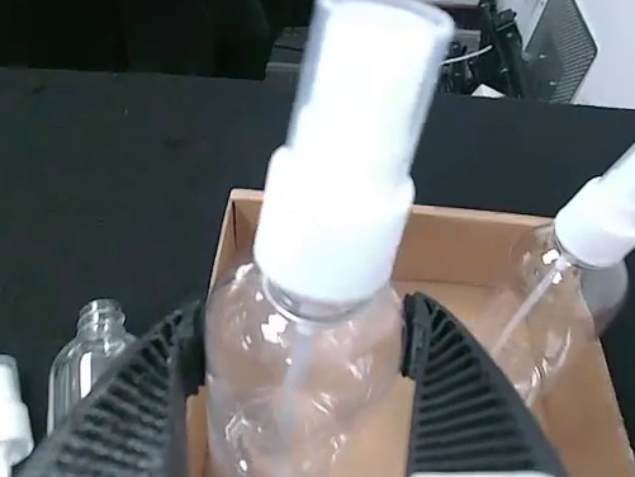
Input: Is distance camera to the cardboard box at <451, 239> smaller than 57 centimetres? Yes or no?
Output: yes
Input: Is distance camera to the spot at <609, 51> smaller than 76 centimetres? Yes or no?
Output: no
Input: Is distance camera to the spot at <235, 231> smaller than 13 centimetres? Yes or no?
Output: no
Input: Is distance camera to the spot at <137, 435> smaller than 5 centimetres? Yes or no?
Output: no
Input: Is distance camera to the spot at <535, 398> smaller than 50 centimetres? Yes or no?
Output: yes
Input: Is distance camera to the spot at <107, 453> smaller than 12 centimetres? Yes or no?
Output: yes
